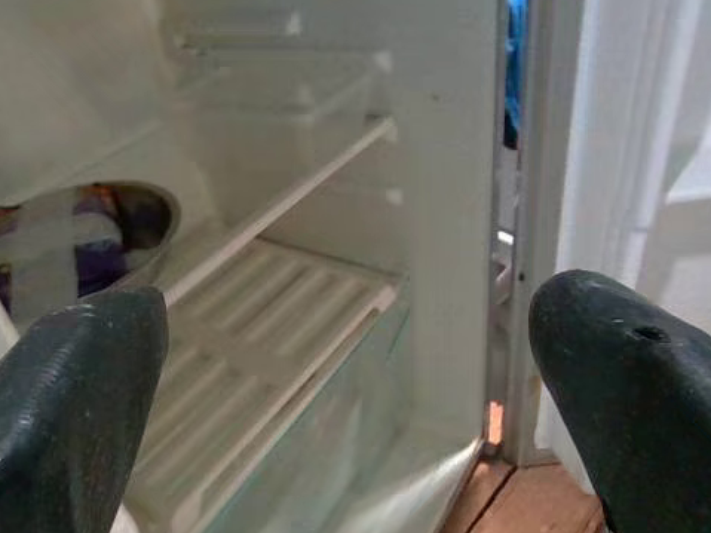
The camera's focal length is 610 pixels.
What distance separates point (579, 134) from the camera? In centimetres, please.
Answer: 45.7
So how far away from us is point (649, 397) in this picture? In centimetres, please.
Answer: 7.2
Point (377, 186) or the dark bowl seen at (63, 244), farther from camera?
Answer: point (377, 186)
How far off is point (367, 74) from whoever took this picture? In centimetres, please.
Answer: 51.5
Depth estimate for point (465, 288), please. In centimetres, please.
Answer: 60.5
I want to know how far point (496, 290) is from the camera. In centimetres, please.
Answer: 59.2
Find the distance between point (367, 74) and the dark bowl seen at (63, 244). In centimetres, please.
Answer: 29.4
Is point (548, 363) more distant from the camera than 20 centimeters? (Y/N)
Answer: N
